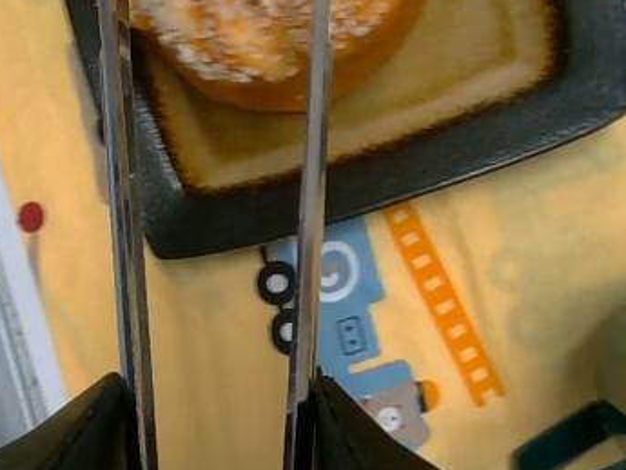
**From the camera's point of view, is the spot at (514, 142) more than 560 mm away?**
no

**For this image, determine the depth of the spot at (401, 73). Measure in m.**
about 0.291 m

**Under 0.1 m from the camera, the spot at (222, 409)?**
no

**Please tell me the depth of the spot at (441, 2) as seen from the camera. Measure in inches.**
about 11.4 in

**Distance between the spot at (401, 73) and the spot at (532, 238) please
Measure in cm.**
about 8.3 cm

